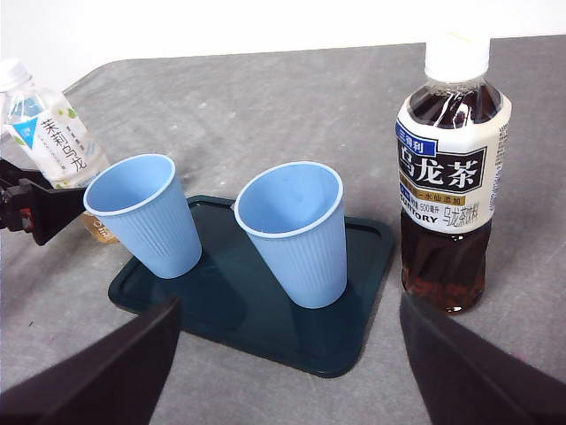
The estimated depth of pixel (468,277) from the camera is 29 centimeters.
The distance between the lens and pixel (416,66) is 62 centimeters.
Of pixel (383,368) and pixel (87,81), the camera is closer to pixel (383,368).
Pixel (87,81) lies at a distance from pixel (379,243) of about 82 centimeters.
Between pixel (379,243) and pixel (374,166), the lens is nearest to pixel (379,243).
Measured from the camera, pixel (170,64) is 86 centimeters away.
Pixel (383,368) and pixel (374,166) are 24 centimeters apart.
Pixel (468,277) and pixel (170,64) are 78 centimeters apart.
